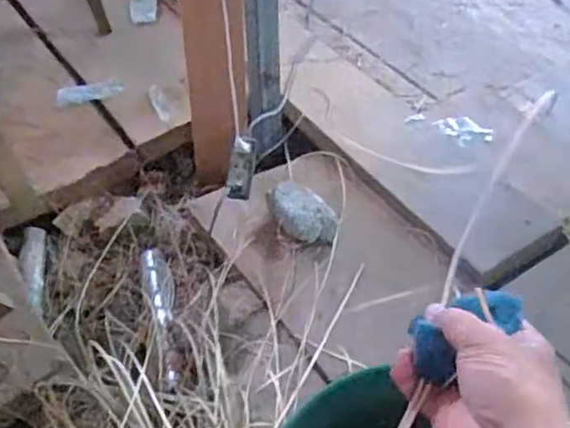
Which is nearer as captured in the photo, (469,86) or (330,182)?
(330,182)

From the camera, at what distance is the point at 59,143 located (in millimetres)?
1389

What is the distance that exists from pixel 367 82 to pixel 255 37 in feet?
1.127

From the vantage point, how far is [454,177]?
1.229 meters

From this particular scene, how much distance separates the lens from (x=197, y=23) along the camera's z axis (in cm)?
114.7

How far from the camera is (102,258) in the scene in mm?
1288

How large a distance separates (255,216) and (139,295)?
0.252 metres

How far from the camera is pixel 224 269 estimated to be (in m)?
1.094

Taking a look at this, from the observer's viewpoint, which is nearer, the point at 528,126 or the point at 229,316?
the point at 229,316

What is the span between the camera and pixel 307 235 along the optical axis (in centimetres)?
113.4

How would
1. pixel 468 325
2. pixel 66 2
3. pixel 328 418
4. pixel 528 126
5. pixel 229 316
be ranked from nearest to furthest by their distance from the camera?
1. pixel 468 325
2. pixel 328 418
3. pixel 229 316
4. pixel 528 126
5. pixel 66 2

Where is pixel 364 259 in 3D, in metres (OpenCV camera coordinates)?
(0.137, 0.078, 1.129)

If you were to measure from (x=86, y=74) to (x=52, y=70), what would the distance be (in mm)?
91

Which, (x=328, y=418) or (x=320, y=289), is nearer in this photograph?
(x=328, y=418)

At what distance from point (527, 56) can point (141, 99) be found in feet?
3.007

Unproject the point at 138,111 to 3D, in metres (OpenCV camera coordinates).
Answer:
(-0.314, -0.219, 1.429)

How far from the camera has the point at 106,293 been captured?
1226mm

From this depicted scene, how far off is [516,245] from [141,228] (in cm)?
70.9

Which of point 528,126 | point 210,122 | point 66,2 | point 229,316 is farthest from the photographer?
point 66,2

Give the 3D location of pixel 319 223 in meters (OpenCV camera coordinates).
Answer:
(0.060, 0.016, 1.137)

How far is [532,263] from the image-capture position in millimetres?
1134

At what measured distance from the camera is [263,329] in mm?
1050

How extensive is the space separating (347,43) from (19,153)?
2.567 ft
